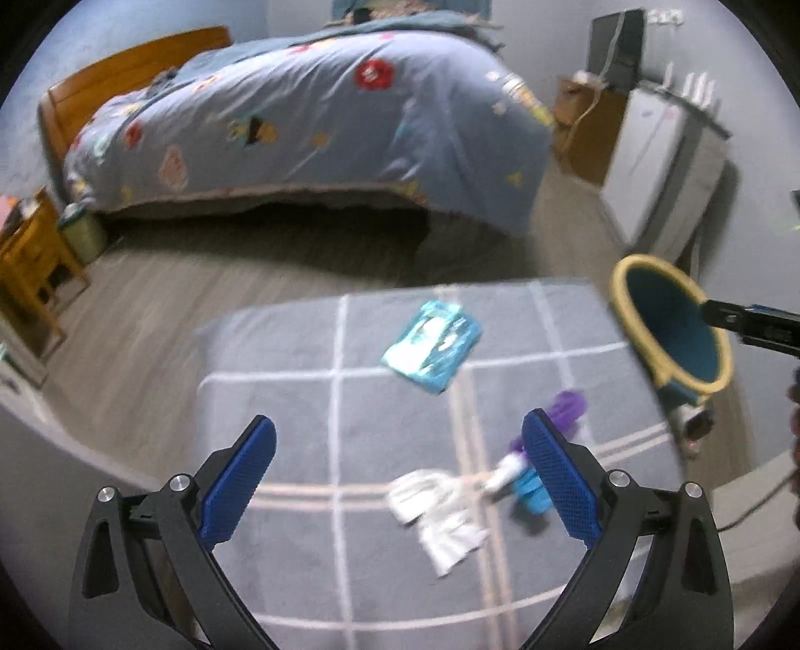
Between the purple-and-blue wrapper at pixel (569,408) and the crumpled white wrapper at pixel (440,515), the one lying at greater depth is the purple-and-blue wrapper.
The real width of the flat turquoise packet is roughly 7.1 cm.
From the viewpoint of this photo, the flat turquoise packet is 31.8 cm away.
